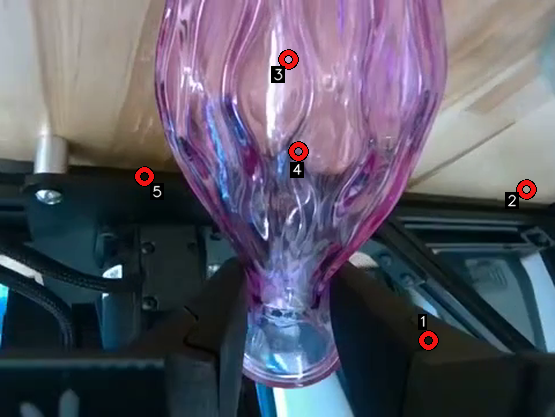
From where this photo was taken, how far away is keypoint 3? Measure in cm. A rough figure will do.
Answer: Relative to the camera, keypoint 3 sits at a depth of 8 centimetres.
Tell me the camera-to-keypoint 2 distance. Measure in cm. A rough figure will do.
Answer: Looking through the camera, keypoint 2 is about 32 centimetres away.
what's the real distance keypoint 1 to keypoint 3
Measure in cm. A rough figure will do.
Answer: Between keypoint 1 and keypoint 3, the distance is 6 centimetres.
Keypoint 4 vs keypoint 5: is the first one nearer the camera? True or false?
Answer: true
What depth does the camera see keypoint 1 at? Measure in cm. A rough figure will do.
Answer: The camera sees keypoint 1 at a depth of 6 centimetres.
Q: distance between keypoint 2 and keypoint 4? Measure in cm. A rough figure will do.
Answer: The actual distance between keypoint 2 and keypoint 4 is close to 31 centimetres.
